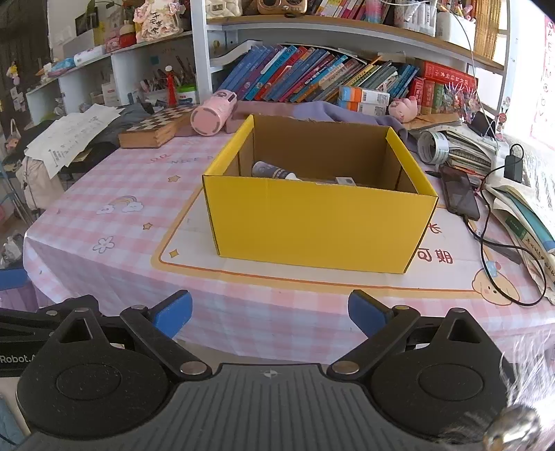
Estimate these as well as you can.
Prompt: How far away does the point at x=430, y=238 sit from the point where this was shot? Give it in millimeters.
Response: around 347 mm

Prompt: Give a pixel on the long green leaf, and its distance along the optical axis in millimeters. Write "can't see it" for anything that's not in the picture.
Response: can't see it

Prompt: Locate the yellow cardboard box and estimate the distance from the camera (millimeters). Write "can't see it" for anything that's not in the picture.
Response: x=312, y=222, 265 mm

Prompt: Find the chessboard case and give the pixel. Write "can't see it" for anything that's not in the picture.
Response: x=156, y=127

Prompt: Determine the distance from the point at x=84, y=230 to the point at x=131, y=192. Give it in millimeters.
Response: around 126 mm

